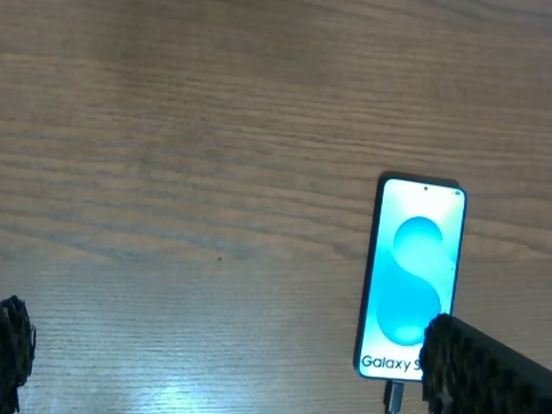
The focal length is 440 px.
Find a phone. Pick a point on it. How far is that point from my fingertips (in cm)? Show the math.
Where the fingertips would meet: at (222, 341), depth ≈ 9.5 cm
Phone: at (420, 202), depth ≈ 34.2 cm
Ahead = object depth − fingertip depth = 34.2 − 9.5 = 24.7 cm
Right of the fingertips ≈ 15.4 cm
Down from the fingertips ≈ -2.2 cm
Distance = √(ahead² + right² + down²) = √(24.7² + 15.4² + (-2.2)²) = 29.2 cm
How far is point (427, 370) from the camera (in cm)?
9.7
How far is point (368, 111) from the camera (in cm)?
34.5
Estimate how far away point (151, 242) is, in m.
0.314
